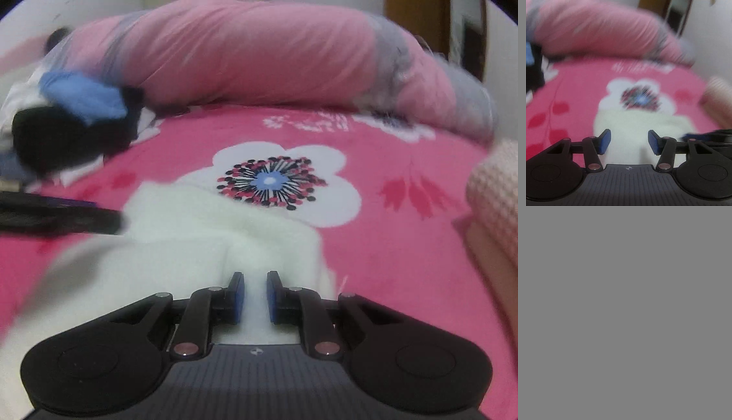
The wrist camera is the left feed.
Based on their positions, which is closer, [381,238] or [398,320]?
[398,320]

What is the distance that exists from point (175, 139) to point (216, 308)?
1.330 ft

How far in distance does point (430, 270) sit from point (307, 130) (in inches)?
12.55

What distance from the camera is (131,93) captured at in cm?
46.0

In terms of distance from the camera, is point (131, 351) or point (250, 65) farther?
point (250, 65)

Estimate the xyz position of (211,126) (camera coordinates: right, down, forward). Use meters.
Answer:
(-0.089, -0.185, 0.443)

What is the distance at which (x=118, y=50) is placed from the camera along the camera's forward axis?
1.238 feet

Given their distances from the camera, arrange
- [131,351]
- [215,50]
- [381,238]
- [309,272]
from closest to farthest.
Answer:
[131,351] < [309,272] < [381,238] < [215,50]

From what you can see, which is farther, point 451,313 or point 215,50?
point 215,50

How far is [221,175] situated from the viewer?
1.033ft

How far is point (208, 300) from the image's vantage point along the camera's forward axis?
0.084 meters

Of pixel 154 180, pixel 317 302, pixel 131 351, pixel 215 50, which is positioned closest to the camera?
pixel 131 351

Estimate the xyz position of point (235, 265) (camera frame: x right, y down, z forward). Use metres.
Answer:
(-0.012, 0.024, 0.132)

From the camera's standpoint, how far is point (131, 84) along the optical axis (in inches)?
17.70

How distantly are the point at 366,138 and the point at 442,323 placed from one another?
34.8cm

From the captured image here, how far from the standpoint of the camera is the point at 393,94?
1.482 ft

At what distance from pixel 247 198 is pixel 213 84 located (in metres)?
0.345

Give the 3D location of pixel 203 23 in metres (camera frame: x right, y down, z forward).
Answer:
(-0.105, -0.391, 0.350)

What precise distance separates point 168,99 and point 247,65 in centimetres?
21.4

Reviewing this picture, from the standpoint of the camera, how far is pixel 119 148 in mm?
403

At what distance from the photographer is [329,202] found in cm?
26.5

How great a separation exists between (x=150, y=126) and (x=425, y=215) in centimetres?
55.7

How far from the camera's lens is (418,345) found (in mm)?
49
